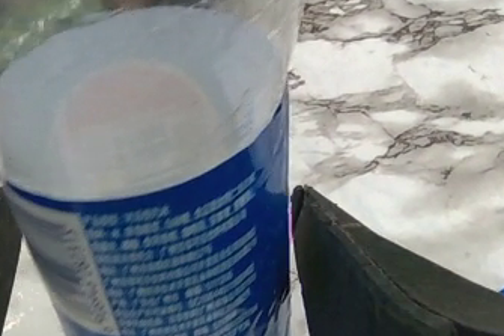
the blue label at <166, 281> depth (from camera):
10.2 centimetres
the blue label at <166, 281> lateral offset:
Right 0.4 centimetres
